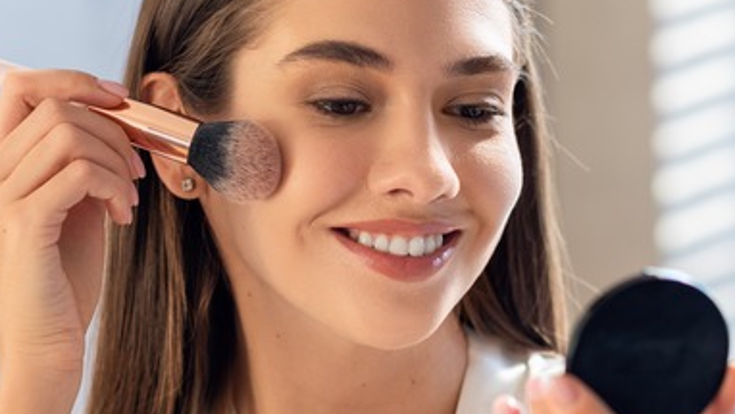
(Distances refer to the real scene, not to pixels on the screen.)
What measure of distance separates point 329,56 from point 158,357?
0.92ft

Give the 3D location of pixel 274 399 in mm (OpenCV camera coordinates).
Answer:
(-59, 122, 1147)

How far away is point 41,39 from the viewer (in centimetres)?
174

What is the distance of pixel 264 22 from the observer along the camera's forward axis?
103 cm

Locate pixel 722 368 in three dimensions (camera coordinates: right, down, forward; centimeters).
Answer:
(13, 6, 67)

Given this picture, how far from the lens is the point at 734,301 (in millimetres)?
2121

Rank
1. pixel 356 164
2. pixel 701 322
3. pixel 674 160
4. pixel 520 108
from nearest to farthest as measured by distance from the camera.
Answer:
pixel 701 322
pixel 356 164
pixel 520 108
pixel 674 160

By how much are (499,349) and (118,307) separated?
0.83 ft

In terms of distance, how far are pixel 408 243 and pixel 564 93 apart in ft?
4.24

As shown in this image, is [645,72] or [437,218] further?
[645,72]

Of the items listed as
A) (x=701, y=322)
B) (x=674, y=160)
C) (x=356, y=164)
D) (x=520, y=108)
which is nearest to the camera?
(x=701, y=322)

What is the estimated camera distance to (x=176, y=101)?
3.60 feet

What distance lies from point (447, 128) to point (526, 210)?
0.21 meters

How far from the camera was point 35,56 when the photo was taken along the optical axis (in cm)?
173

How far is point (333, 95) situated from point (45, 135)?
0.52 ft

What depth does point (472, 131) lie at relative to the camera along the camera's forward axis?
1.00 meters

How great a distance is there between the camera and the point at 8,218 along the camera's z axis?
39.0 inches

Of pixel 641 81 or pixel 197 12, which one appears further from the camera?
pixel 641 81

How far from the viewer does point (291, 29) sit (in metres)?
1.01

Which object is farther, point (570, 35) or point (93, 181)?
point (570, 35)

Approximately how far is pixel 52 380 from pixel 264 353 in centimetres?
17

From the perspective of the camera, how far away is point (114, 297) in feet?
3.88

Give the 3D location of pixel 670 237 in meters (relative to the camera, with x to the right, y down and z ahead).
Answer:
(0.37, 0.04, 2.16)
